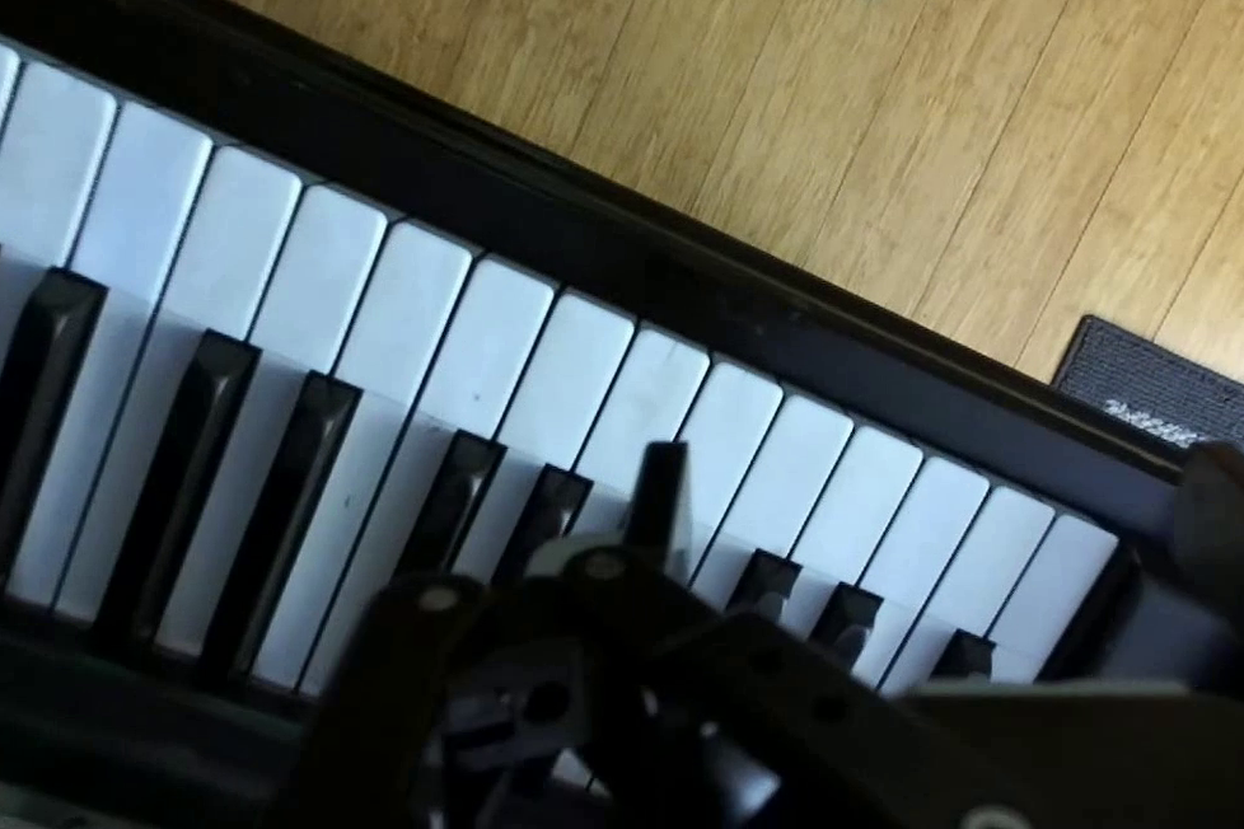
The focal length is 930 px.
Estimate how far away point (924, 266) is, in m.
1.006
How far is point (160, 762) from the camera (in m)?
0.247
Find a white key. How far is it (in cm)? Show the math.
Position in the image: (645, 402)
Endpoints: (582, 532), (678, 340)
Size in the image = √((678 - 582)² + (532 - 340)²) = 215 px
Actual size ≈ 6.4 cm
Distance = focal length · actual size / size in the image = 930 · 6.4 / 215 = 27.7 cm
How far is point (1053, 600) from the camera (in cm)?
29.3
